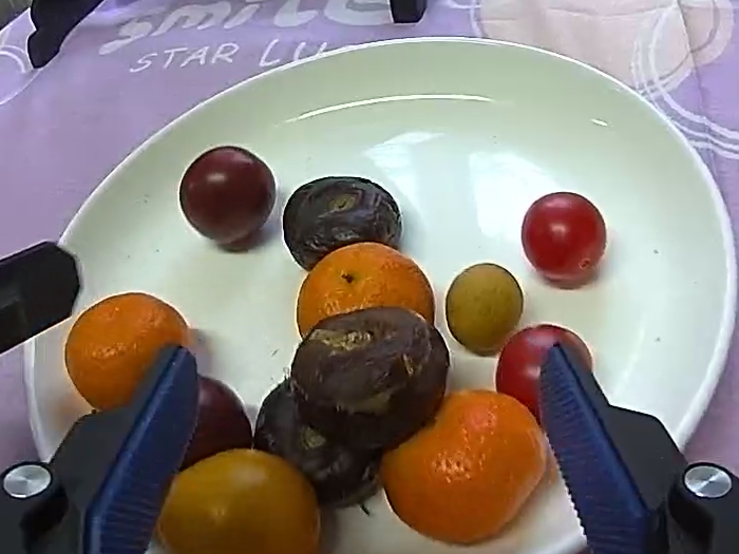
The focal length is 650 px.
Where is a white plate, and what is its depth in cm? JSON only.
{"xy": [470, 128], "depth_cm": 28.5}
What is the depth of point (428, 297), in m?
0.201
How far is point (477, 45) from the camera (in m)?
0.296
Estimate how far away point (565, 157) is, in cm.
25.7
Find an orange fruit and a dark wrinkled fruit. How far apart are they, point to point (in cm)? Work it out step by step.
Orange fruit: pixel (470, 471), depth ≈ 14.5 cm
Dark wrinkled fruit: pixel (370, 375), depth ≈ 15.4 cm
Difference across the image ≈ 3.3 cm
Depth difference = 15.4 - 14.5 = 0.9 cm
Total distance = √(difference across the image² + depth difference²) = √(3.3² + 0.9²) = 3.4 cm
